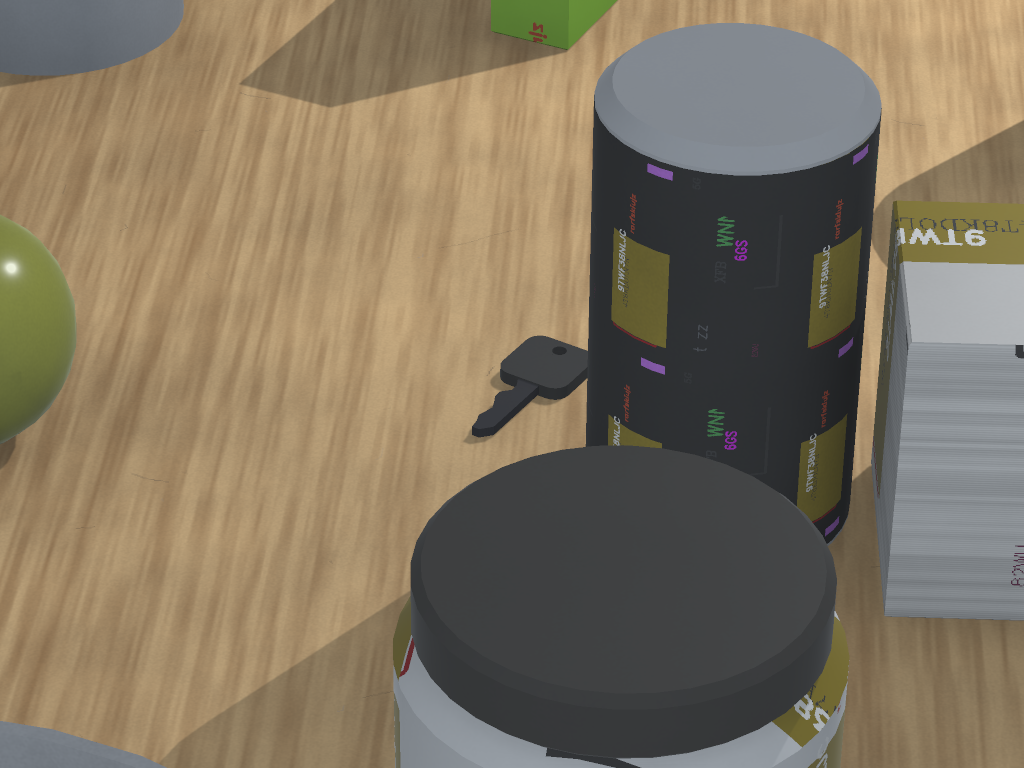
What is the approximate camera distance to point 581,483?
0.630 meters

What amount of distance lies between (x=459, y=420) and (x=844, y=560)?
112mm

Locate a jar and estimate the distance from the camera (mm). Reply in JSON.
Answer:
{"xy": [620, 621], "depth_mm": 595}

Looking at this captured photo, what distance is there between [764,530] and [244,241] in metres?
0.342

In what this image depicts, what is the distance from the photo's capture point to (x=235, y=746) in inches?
29.57

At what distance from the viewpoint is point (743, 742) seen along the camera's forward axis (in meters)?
0.592

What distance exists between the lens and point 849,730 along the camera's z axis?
75.7cm

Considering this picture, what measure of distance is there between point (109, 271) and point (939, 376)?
268 millimetres

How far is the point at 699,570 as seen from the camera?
60.8 centimetres

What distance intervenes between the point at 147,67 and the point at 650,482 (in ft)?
1.385

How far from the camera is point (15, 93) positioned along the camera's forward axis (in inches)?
39.29

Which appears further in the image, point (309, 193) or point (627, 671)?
point (309, 193)

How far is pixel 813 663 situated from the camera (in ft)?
1.960

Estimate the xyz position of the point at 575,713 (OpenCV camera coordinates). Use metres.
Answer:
(0.011, 0.058, 0.580)

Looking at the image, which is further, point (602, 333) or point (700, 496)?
point (602, 333)

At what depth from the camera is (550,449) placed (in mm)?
847

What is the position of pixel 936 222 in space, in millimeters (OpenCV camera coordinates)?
(101, -39, 789)

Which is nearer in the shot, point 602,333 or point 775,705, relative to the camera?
point 775,705
